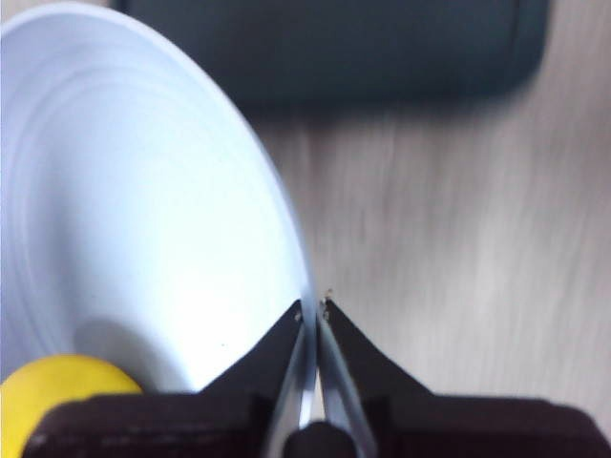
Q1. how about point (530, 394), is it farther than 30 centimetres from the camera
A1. no

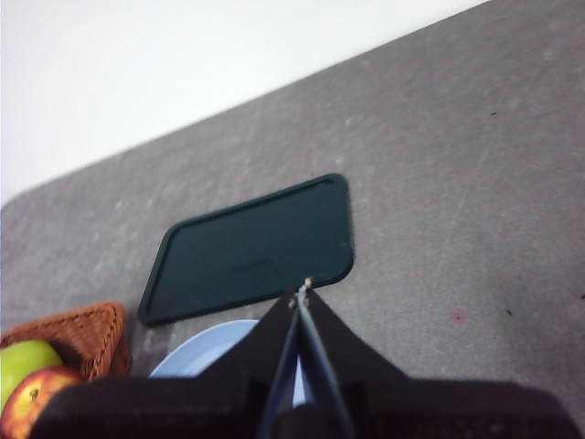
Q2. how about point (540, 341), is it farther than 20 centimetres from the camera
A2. yes

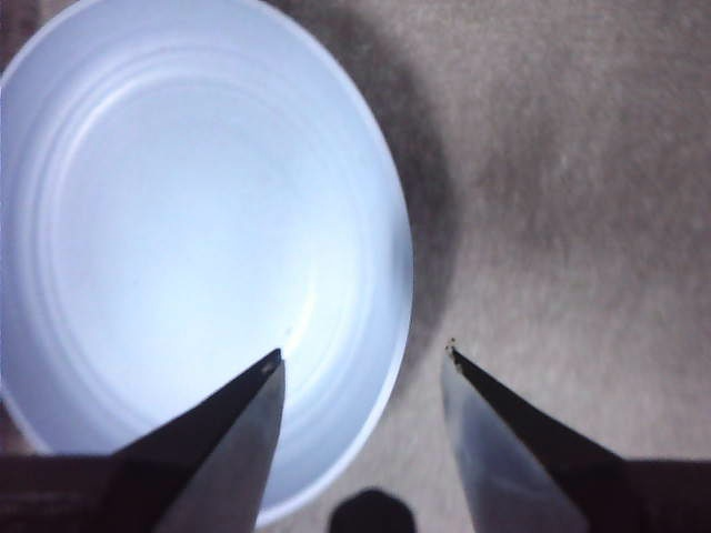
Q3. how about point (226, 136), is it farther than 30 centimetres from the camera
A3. no

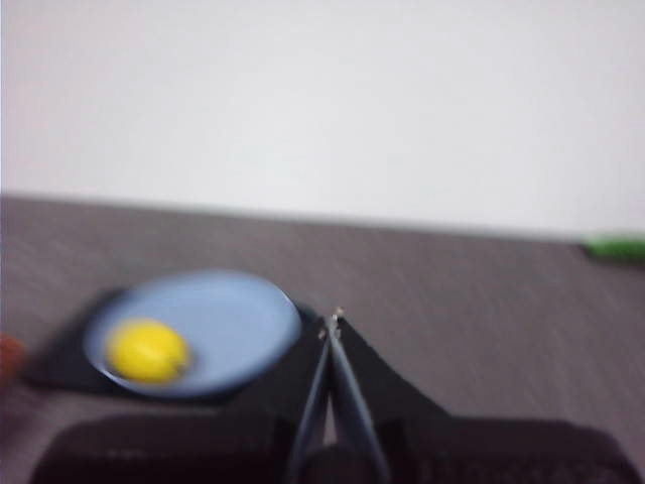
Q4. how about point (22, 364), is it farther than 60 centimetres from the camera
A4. no

